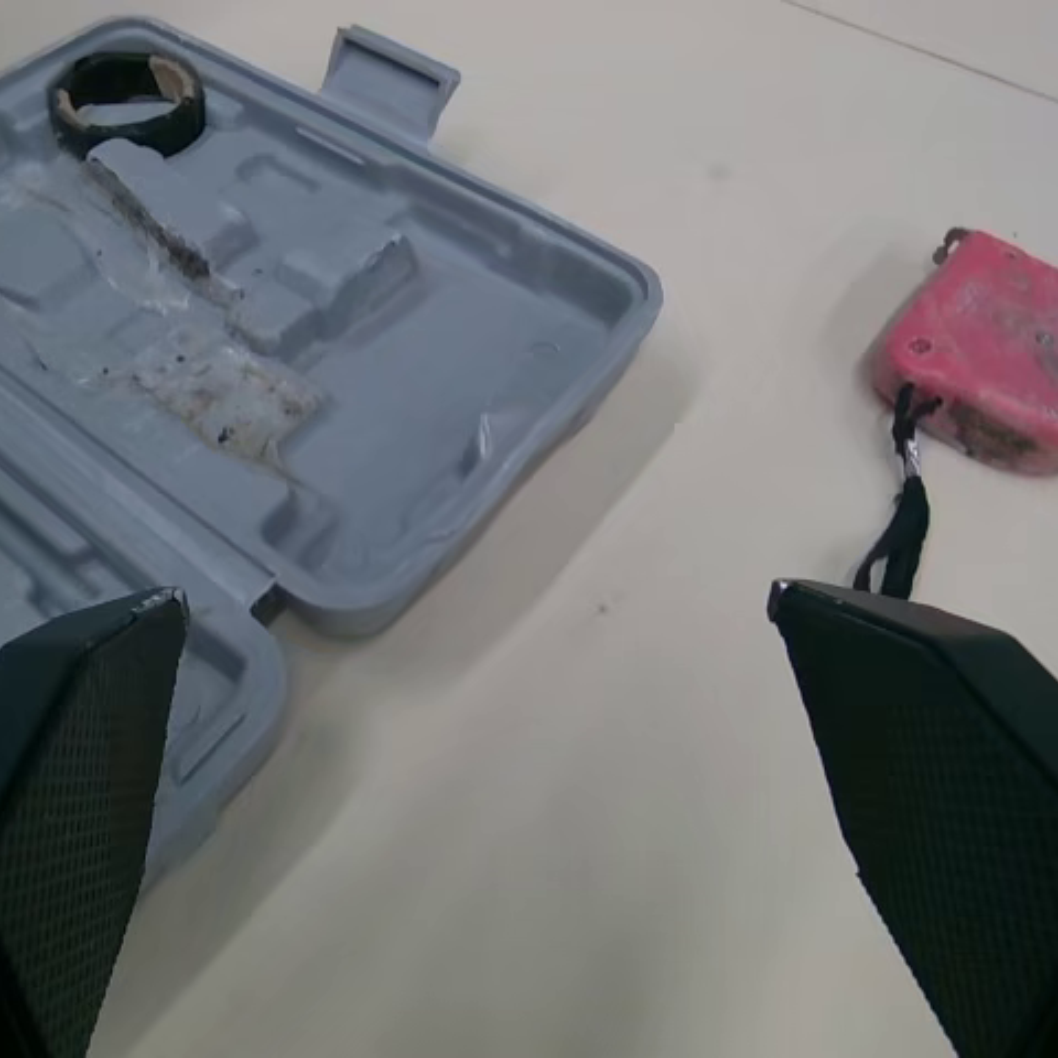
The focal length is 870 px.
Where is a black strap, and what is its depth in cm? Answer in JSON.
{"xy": [100, 78], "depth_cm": 26.0}
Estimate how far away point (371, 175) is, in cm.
23.7
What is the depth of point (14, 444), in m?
0.18
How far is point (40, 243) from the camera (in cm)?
23.2
